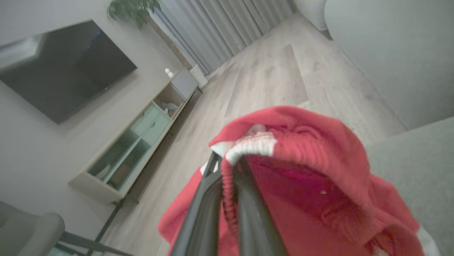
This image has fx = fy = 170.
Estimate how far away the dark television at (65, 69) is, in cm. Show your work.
Real size ≈ 73.8 cm
Edge pixels: (41, 35), (88, 101)
Size in pixels = sqrt((88 - 41)^2 + (101 - 35)^2) = 81 px
Depth = focal length * real size / size in pixels = 170 * 73.8 / 81 = 154.9 cm
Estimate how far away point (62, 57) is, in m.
1.589
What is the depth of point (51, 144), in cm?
141.0
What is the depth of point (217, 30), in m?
3.160
